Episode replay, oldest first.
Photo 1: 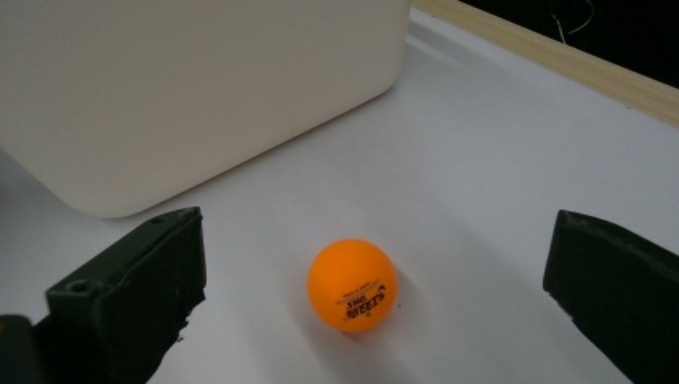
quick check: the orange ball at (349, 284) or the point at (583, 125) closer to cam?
The orange ball at (349, 284)
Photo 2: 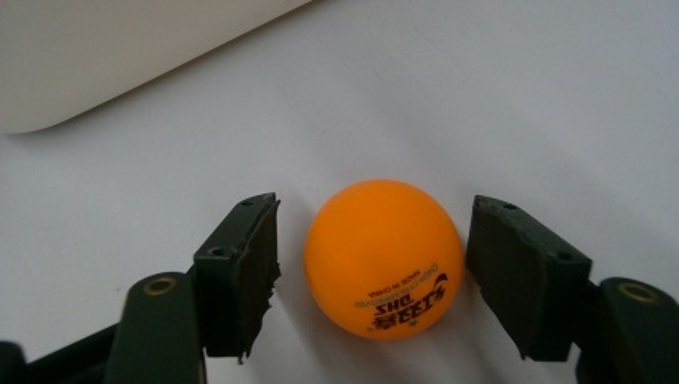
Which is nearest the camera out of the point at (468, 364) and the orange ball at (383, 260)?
The orange ball at (383, 260)
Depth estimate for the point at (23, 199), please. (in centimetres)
12.6 centimetres
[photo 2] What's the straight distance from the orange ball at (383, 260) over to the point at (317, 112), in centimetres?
8.0 centimetres
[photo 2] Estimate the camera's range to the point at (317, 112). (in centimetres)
13.6 centimetres
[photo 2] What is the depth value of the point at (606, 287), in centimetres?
6.2 centimetres
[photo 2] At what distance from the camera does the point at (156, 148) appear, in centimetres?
13.3 centimetres
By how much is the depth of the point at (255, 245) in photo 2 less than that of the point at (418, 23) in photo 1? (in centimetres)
27.8 centimetres
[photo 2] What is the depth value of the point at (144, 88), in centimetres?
14.6 centimetres
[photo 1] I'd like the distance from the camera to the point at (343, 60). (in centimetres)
21.6 centimetres
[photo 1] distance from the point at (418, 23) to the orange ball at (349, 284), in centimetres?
31.0 centimetres
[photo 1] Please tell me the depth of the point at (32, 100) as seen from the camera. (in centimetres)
13.6 centimetres
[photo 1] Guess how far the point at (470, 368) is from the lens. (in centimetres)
14.9 centimetres
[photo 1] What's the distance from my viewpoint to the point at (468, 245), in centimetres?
18.8 centimetres
